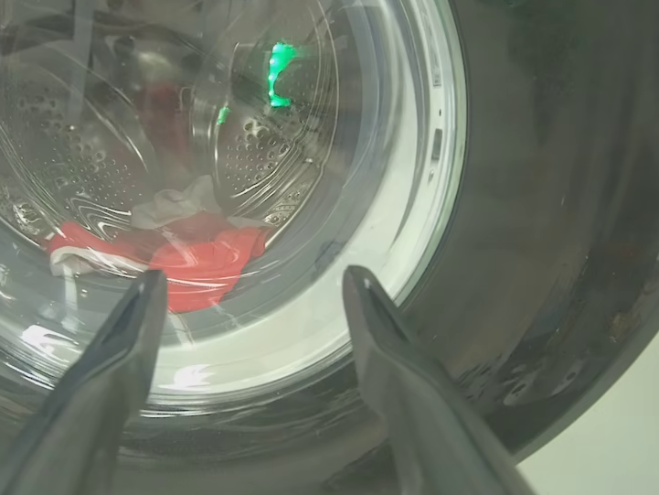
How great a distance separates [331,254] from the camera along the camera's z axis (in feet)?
1.084

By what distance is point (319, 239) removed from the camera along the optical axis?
0.335 metres

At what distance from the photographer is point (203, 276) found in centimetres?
34.2

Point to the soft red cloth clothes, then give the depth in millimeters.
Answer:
(204, 261), 343 millimeters

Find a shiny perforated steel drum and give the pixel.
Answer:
(53, 145)

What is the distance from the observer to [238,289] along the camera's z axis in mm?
337

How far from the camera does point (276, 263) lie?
343 millimetres
